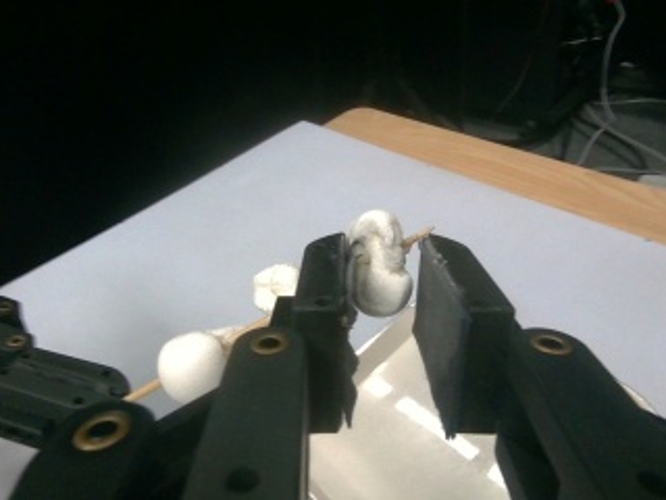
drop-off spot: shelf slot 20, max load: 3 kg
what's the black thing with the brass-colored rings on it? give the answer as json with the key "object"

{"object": "robot gripper"}

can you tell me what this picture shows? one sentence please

a black robot gripper is working over a light-colored table, with soft white lumps on a thin wooden stick and a pale tray below.

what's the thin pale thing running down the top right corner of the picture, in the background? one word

cable

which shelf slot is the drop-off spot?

shelf slot 20

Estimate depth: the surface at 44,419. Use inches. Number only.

5.2

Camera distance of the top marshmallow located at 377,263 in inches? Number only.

3.8

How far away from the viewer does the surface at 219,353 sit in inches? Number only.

4.8

